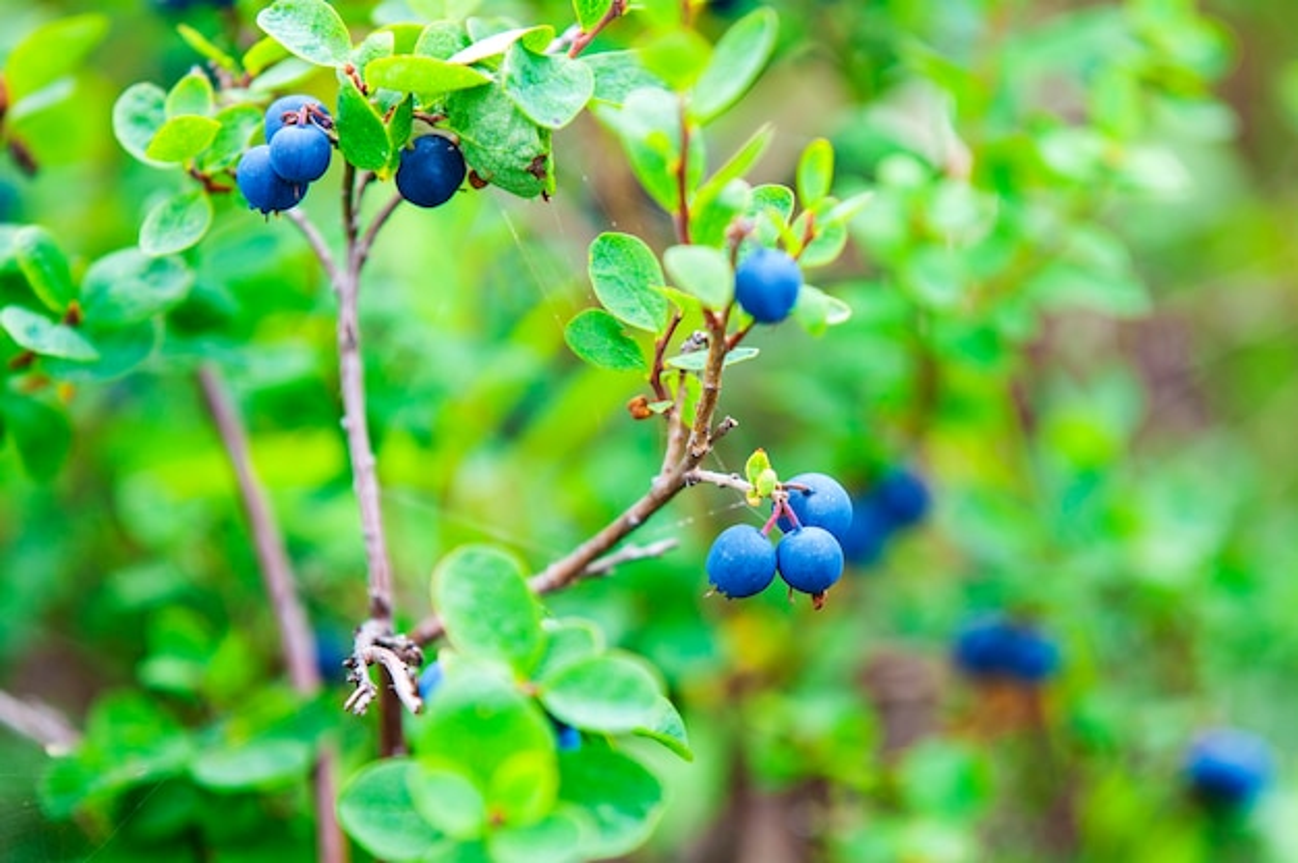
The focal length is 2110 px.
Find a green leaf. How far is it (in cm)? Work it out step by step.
Location: (490, 739)
Edge pixels: (440, 687), (550, 803)
Apparent span = sqrt((550 - 440)**2 + (803 - 687)**2) = 160 px
Real span ~ 1.8 cm
Distance = focal length * real span / apparent span = 2110 * 1.8 / 160 = 23.7 cm
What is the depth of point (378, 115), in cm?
28.5
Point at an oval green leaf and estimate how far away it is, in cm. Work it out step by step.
Location: (488, 606)
Edge pixels: (448, 554), (533, 666)
Apparent span = sqrt((533 - 448)**2 + (666 - 554)**2) = 141 px
Real span ~ 1.7 cm
Distance = focal length * real span / apparent span = 2110 * 1.7 / 141 = 25.4 cm
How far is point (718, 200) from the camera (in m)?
0.268
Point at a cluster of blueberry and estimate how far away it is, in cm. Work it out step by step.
Location: (314, 154)
Edge pixels: (243, 154), (467, 169)
Apparent span = sqrt((467 - 243)**2 + (169 - 154)**2) = 225 px
Real span ~ 3.0 cm
Distance = focal length * real span / apparent span = 2110 * 3.0 / 225 = 28.1 cm
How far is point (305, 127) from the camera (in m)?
0.282
